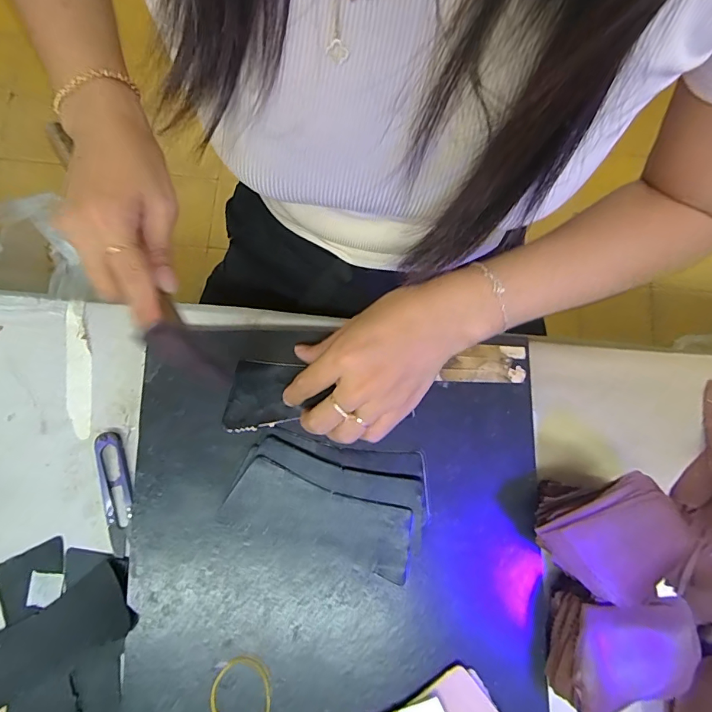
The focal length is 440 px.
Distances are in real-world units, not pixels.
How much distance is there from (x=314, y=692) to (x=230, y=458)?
174mm

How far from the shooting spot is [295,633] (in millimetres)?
315

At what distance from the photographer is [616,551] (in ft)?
0.984

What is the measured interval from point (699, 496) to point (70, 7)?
58.3cm

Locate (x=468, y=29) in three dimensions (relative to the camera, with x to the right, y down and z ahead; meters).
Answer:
(0.043, -0.126, 0.170)

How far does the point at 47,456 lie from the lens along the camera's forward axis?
0.349 m

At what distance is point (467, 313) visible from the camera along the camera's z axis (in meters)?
0.292

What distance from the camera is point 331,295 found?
1.347 feet

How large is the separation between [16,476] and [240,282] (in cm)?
29.0

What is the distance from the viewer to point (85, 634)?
31.9 cm

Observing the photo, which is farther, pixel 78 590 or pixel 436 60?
pixel 78 590

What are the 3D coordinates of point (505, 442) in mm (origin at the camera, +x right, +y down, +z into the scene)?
(118, 68, 347)

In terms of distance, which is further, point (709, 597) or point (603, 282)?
point (709, 597)

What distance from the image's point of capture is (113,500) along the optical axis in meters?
0.343

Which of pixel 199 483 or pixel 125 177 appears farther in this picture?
pixel 199 483

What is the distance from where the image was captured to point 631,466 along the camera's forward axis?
365 millimetres

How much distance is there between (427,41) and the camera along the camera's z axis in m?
0.177

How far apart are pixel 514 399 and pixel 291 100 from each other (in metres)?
0.266

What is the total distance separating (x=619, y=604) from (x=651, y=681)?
5.0cm

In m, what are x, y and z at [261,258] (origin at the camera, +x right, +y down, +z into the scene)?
(-0.103, -0.106, 0.478)

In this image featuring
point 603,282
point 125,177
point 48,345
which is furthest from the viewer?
point 48,345

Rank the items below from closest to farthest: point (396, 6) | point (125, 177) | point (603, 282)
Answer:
point (396, 6), point (125, 177), point (603, 282)

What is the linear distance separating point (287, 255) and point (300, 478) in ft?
0.735
